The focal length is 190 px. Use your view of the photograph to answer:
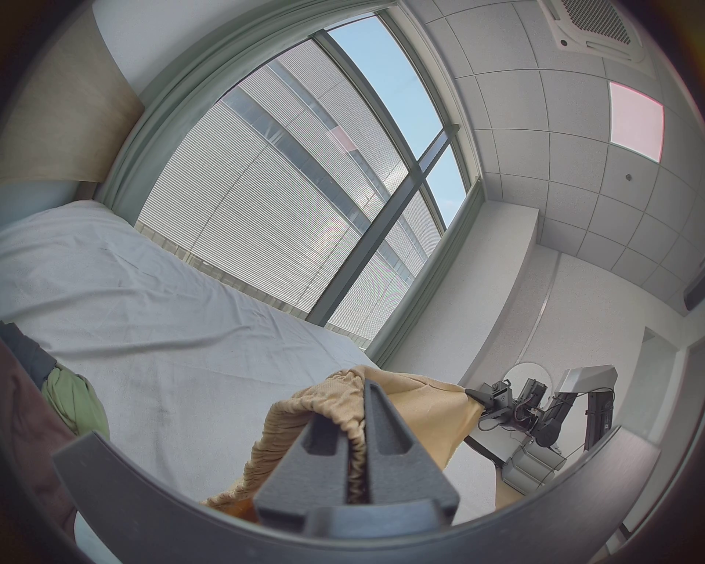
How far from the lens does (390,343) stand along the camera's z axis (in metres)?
1.946

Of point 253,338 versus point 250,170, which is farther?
point 250,170

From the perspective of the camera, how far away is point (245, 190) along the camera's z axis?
93.8 cm

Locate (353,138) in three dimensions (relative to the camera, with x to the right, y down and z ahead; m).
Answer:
(0.011, -1.062, 1.201)

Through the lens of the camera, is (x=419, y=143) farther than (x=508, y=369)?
No

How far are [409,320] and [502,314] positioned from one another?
1075mm

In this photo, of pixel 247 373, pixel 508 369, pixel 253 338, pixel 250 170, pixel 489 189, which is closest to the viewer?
pixel 247 373

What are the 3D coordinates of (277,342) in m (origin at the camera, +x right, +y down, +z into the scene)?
(-0.315, 0.254, 0.754)

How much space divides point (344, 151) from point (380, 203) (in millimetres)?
541

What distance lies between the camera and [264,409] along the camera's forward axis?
14.99 inches

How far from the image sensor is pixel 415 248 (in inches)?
76.00

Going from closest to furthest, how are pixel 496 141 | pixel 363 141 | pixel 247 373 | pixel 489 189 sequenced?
pixel 247 373, pixel 363 141, pixel 496 141, pixel 489 189

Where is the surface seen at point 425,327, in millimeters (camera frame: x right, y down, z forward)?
(843, 520, 2071)

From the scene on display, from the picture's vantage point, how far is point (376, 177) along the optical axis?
1.455 metres

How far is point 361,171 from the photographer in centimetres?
135.2

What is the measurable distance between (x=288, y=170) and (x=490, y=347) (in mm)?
2981

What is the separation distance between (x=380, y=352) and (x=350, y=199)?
4.913 feet

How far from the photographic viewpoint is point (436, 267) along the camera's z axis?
2001 millimetres

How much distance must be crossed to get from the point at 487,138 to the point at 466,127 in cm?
26.6

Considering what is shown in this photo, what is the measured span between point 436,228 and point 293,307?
5.938 feet

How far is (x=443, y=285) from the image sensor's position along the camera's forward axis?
85.84 inches

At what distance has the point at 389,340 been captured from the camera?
1.922 meters

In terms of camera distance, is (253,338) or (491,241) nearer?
(253,338)
